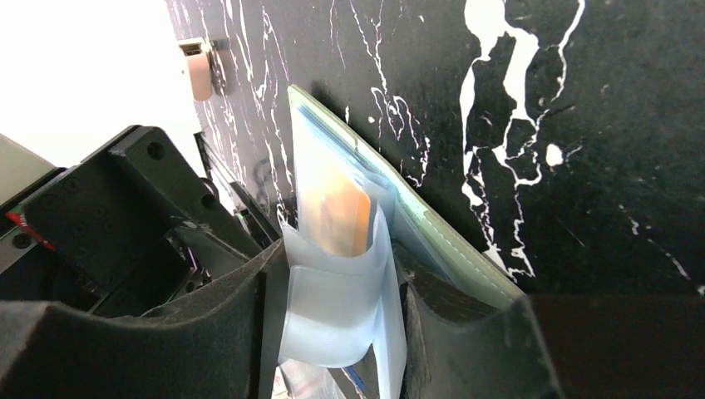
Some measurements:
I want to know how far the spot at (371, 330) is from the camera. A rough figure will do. 0.15 meters.
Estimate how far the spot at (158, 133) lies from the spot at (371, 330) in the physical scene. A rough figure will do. 0.13 meters.
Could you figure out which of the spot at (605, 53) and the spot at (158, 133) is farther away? The spot at (158, 133).
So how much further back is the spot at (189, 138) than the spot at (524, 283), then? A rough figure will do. 0.52 meters.
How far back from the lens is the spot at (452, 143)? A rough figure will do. 0.10 meters.
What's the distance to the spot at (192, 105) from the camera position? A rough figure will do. 0.59 meters.
